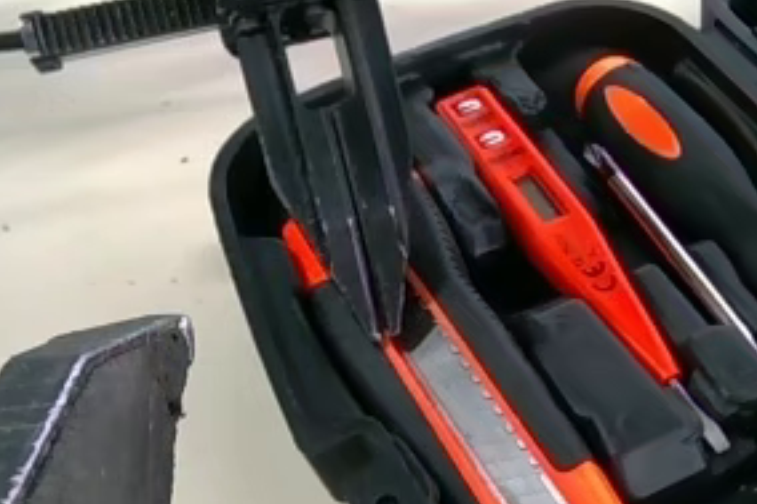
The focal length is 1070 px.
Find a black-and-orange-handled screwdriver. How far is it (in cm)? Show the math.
Pixel: (638, 118)
Opposite edges: (666, 217), (735, 154)
Apparent span = √((735 − 666)² + (217 − 154)²) = 93 px
Real span ≈ 2.4 cm
Depth = focal length × real span ÷ apparent span = 1070 × 2.4 ÷ 93 = 27.6 cm
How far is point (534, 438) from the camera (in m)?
0.22
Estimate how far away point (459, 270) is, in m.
0.25
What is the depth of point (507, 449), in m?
0.22
